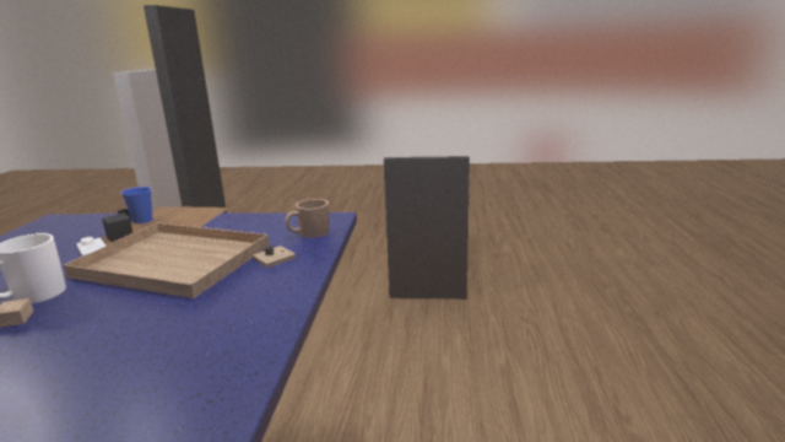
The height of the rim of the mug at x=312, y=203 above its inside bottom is 6.6 centimeters.
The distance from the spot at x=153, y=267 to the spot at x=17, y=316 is 24.2 centimeters.
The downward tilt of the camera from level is 20 deg.
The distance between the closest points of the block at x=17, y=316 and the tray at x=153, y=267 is 11.6 centimeters.
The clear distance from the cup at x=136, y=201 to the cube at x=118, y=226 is 4.9 centimeters.
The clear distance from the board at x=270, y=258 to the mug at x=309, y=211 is 6.0 centimeters.
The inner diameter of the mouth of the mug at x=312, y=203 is 6.7 centimeters.
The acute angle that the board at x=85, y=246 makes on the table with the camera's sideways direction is 51 deg.
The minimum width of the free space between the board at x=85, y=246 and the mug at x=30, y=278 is 11.5 centimeters.
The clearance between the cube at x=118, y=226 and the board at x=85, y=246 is 1.5 centimeters.
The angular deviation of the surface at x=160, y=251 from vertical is 90 deg.
